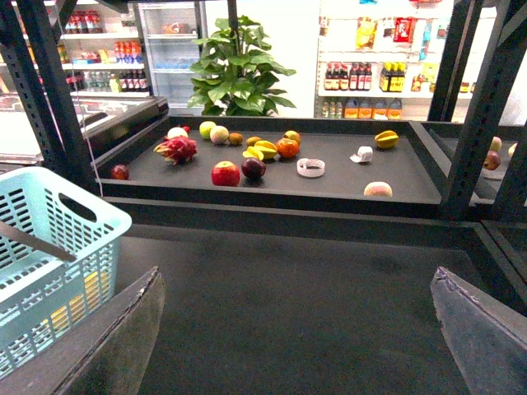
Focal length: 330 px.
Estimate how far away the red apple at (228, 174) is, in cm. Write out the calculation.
Actual size ≈ 9.1 cm
Opposite edges: (212, 174), (240, 174)
Apparent size = 240 − 212 = 28 px
Distance from the camera = focal length × actual size ÷ apparent size = 330 × 9.1 ÷ 28 = 107.2 cm
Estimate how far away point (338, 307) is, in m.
0.645
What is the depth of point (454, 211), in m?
0.781
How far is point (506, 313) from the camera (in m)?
0.076
